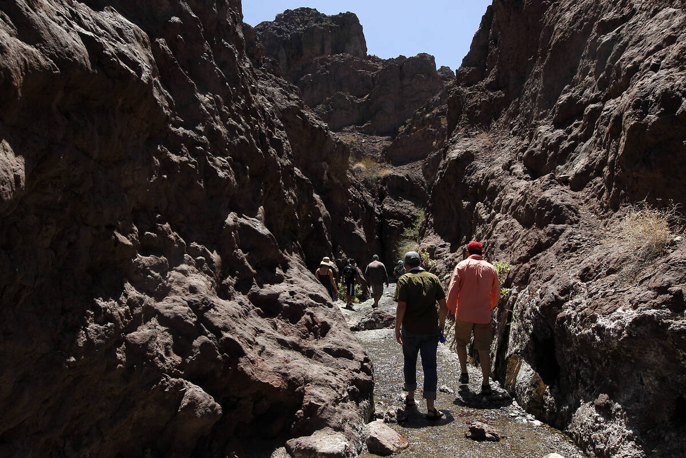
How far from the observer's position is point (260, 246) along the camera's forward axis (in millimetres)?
6047

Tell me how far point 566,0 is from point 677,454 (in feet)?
32.2

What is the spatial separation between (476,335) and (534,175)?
4408 mm

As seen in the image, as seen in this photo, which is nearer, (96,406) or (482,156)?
(96,406)

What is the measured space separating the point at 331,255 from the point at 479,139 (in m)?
5.59

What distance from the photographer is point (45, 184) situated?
3.17 meters

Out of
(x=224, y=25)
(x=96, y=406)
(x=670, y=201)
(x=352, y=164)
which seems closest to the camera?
(x=96, y=406)

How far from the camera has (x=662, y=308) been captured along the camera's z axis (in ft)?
12.4

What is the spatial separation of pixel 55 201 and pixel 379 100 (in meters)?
47.2

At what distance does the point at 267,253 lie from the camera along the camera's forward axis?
20.1 feet

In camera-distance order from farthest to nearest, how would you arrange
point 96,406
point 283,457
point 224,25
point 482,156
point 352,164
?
point 352,164 > point 482,156 > point 224,25 > point 283,457 > point 96,406

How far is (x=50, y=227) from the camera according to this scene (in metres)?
3.15

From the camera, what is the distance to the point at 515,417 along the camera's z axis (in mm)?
5379

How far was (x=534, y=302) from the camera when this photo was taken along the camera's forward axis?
6109 millimetres

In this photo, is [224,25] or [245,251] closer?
[245,251]

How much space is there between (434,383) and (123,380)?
10.4 feet

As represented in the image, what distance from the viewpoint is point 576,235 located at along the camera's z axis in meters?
6.50

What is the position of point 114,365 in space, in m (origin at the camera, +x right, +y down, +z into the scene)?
(-1.57, 0.94, 3.40)

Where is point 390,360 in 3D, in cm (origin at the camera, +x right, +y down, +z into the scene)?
(75, 210, 789)

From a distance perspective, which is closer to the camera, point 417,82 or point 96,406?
point 96,406

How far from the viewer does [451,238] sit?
1426cm

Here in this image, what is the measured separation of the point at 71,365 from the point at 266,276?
305cm

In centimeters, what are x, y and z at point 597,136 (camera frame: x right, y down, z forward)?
(384, -139, 748)
